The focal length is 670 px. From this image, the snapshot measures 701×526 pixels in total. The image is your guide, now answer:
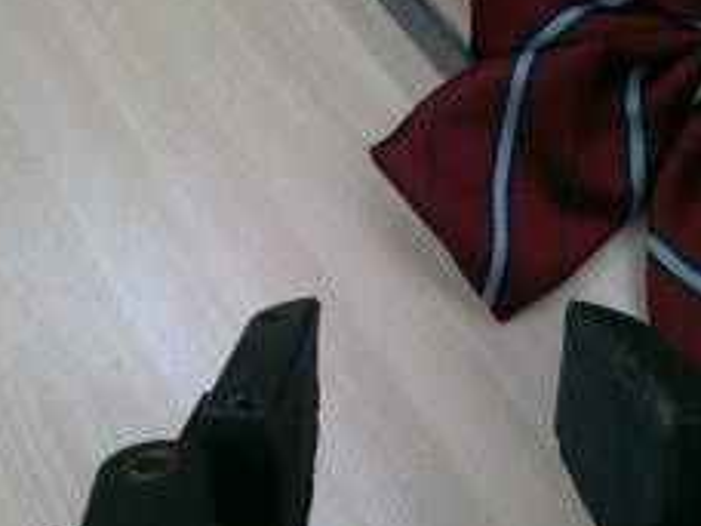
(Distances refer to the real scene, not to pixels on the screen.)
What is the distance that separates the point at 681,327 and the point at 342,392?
9.5 cm

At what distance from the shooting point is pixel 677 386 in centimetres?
7.2

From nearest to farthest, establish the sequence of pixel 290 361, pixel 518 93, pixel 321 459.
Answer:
pixel 290 361 → pixel 518 93 → pixel 321 459

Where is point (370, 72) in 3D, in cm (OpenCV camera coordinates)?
(0.7, -6.1, 21.7)

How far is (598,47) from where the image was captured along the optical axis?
16.0cm

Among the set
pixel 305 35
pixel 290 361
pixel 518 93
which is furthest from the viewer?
pixel 305 35

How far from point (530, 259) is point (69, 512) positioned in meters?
0.16

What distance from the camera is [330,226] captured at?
207 millimetres

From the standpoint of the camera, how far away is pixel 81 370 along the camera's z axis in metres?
0.21

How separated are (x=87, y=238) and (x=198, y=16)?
0.08m

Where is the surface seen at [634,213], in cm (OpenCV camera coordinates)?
(7.9, -1.4, 18.3)

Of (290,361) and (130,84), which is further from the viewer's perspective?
(130,84)

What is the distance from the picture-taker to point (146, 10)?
0.24 metres

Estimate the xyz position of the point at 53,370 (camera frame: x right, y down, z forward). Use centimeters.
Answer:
(-9.4, 3.4, 21.3)

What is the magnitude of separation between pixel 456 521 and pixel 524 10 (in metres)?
0.14

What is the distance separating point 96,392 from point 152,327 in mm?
26

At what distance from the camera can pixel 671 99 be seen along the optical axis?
6.63 inches

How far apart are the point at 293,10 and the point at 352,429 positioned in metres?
0.14

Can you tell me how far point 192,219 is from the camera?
216mm

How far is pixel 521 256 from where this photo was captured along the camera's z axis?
18.0 cm

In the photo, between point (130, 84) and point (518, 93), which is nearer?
point (518, 93)

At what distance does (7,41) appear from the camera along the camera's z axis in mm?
246

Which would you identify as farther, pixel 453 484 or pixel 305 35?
pixel 305 35
